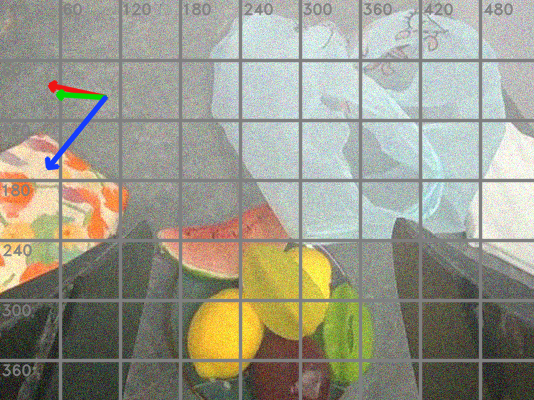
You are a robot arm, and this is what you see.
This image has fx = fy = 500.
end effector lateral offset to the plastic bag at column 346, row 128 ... right: 6.3 cm
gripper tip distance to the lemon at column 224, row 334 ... 32.3 cm
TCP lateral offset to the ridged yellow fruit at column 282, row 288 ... right: 0.7 cm
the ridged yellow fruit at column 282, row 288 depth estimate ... 44.6 cm
